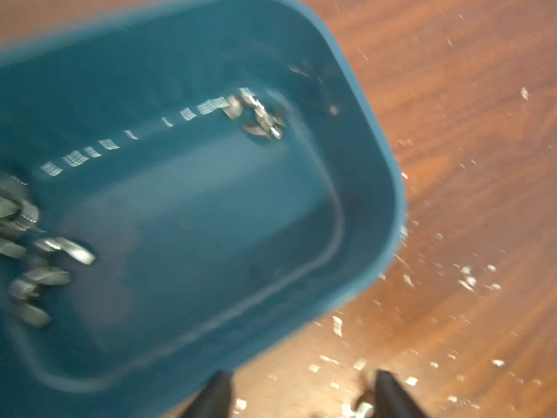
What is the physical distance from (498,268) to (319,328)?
16.9cm

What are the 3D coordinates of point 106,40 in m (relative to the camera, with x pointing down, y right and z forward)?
(-0.075, -0.081, 0.136)

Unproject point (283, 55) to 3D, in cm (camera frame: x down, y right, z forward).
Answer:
(-9.4, 0.5, 17.5)

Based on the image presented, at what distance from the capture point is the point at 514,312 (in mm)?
193

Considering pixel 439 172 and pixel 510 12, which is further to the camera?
pixel 510 12

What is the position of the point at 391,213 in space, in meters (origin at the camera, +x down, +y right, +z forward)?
(0.003, 0.063, 0.133)

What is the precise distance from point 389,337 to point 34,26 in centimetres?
32.9

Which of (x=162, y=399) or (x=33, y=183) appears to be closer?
(x=162, y=399)

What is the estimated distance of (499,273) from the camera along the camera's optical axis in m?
0.199

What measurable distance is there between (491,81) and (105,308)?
0.367 m

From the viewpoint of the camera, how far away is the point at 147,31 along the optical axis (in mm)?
140

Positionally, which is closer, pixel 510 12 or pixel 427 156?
pixel 427 156

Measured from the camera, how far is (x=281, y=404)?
164 millimetres

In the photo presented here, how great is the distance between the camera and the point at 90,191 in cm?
17.8

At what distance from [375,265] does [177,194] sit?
138 mm

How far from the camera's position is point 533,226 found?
21.2cm

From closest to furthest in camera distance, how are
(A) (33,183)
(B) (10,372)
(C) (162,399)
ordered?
(C) (162,399) < (B) (10,372) < (A) (33,183)

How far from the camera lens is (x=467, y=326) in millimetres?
187

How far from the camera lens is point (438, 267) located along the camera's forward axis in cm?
19.5

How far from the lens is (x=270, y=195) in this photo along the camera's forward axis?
0.188 m

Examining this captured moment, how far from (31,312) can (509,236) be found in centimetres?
36.0

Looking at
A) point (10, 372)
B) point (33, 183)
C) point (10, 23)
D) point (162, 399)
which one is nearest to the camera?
point (162, 399)
